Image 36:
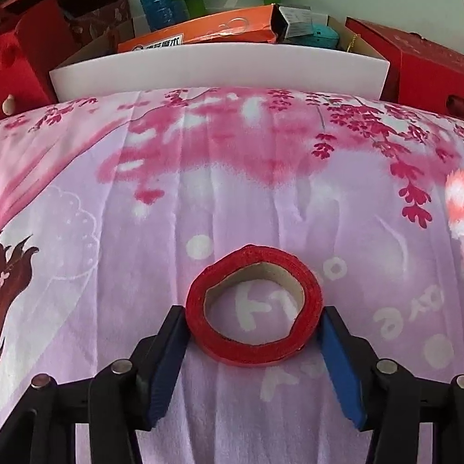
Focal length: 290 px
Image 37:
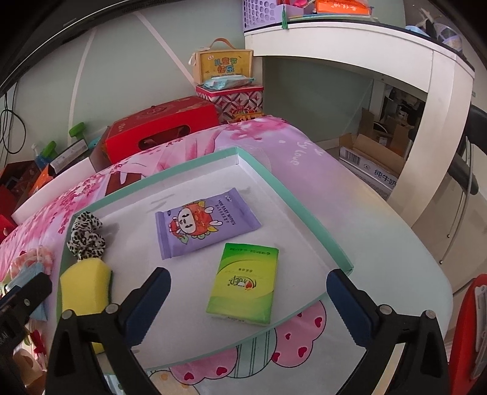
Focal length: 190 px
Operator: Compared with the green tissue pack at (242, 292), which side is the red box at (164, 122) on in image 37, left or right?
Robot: Left
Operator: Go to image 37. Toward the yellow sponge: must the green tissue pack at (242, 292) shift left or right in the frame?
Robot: Left
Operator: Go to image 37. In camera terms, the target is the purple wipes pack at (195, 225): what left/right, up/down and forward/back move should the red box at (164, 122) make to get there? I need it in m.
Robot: Right by 0.171 metres, down by 0.260 metres, back by 0.250 metres
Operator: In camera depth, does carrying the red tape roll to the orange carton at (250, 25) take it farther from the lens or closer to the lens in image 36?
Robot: Farther
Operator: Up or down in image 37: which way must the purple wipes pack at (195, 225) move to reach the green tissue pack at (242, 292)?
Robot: Down
